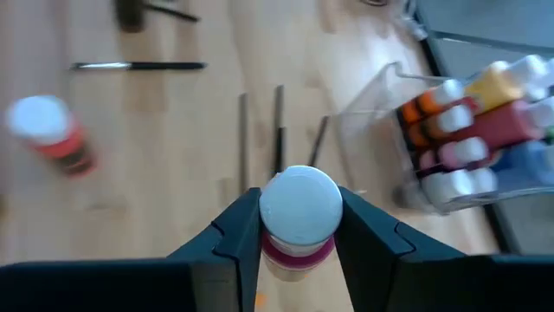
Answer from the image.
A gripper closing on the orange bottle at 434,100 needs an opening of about 30 millimeters.
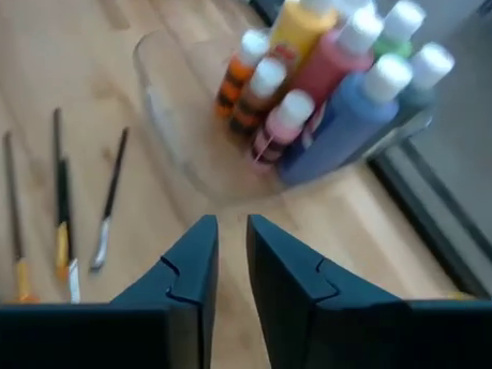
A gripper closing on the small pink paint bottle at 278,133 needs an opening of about 30 millimeters.
